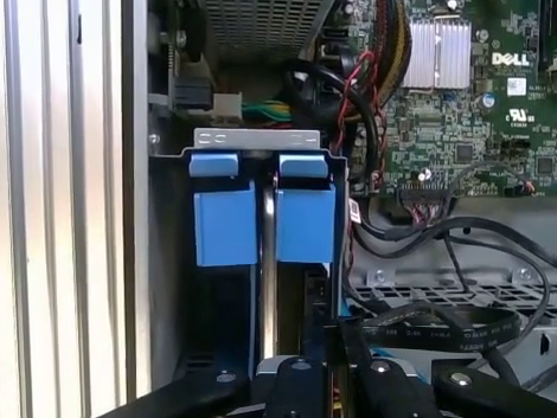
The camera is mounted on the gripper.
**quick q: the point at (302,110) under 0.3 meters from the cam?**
yes

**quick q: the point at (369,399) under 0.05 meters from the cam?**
no

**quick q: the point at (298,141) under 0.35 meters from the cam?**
yes

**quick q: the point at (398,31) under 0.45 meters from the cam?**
yes

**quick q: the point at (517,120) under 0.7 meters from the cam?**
yes

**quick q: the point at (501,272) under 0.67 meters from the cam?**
yes

